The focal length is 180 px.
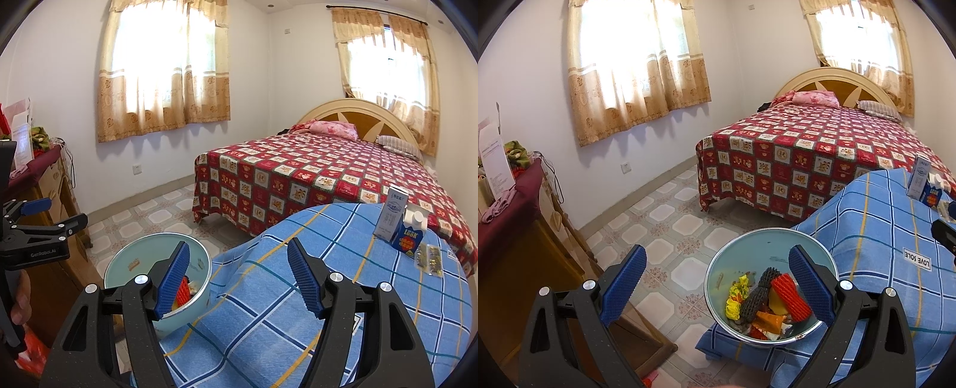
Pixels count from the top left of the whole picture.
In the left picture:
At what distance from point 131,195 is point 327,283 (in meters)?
1.87

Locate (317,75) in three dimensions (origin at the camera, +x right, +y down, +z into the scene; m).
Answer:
(1.170, -1.748, 2.067)

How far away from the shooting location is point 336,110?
2.06 meters

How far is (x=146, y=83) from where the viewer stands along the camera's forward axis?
1.27 metres

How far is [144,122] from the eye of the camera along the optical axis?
1.39m

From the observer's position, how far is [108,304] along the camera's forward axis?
0.187 ft

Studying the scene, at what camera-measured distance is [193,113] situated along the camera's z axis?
1673mm

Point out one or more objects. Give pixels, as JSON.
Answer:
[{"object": "wrapper", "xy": [429, 259]}]

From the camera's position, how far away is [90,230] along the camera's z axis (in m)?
1.25

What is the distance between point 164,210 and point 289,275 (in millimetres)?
1523

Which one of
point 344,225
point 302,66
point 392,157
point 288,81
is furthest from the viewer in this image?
point 288,81

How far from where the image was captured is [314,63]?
2.00 m

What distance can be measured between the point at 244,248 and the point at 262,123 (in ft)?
8.73

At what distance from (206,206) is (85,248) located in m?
1.05

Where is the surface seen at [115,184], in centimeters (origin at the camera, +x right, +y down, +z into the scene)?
(-112.1, -10.1, 144.9)

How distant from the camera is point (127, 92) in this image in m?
1.18

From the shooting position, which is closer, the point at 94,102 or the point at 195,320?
the point at 195,320

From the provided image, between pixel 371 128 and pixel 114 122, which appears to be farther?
pixel 371 128
